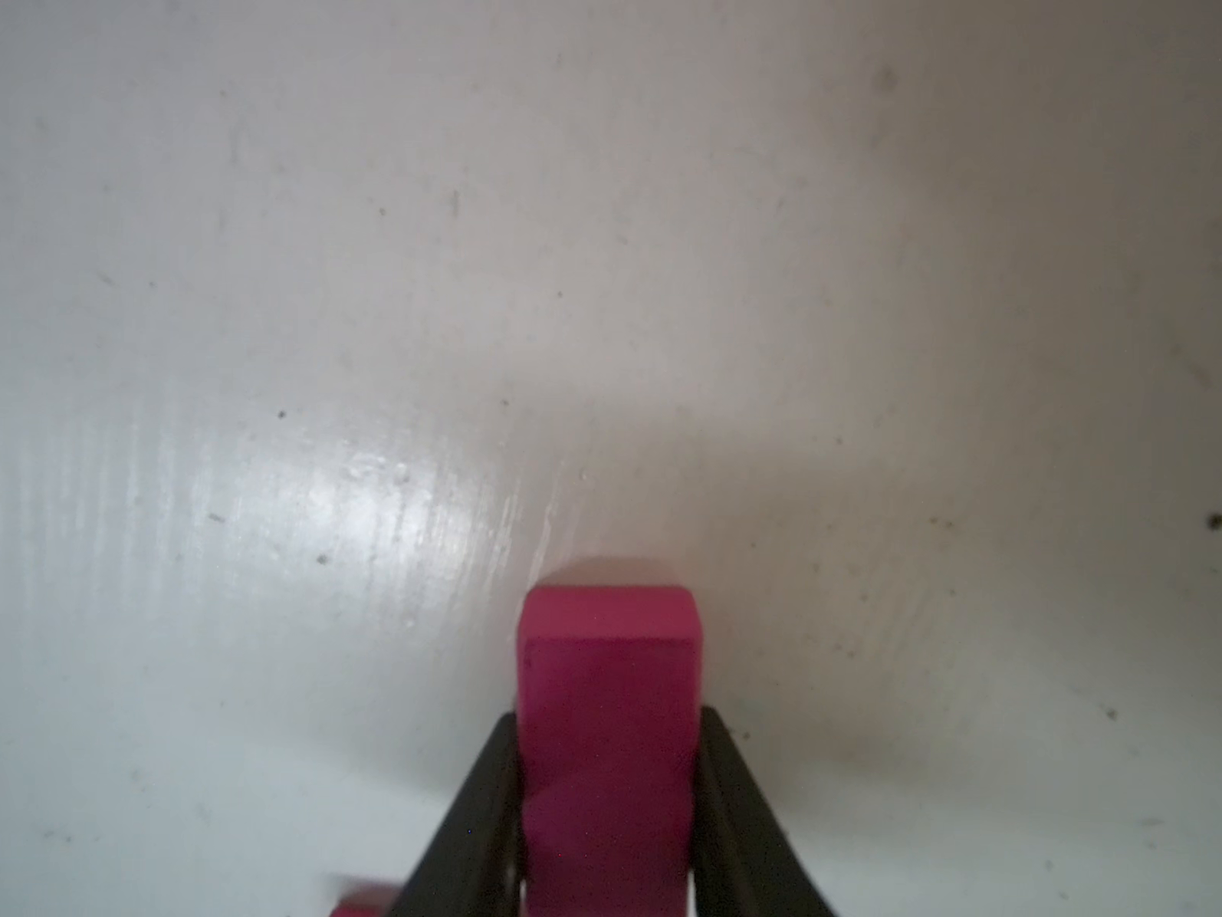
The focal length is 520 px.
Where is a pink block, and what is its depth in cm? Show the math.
Pixel: (605, 643)
Endpoints: (520, 753), (694, 753)
Apparent span = 694 - 520 = 174 px
True span ≈ 2.7 cm
Distance = focal length · true span / apparent span = 520 · 2.7 / 174 = 8.1 cm
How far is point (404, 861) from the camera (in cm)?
10.7
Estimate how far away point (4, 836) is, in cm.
10.0
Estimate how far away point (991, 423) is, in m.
0.091
